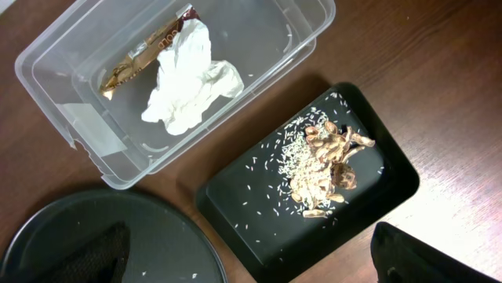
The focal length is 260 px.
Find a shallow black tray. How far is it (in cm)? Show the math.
Location: (259, 212)
Opposite edges: (230, 247), (387, 129)
Size in pixels = √((387 - 230)² + (247 - 129)²) = 196 px
Real size ≈ 28.6 cm
Distance = focal length · real size / size in pixels = 260 · 28.6 / 196 = 37.9 cm
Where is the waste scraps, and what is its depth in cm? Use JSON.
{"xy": [325, 160], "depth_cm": 37.3}
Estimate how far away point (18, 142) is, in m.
0.39
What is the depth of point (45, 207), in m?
0.38
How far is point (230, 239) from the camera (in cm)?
38.9
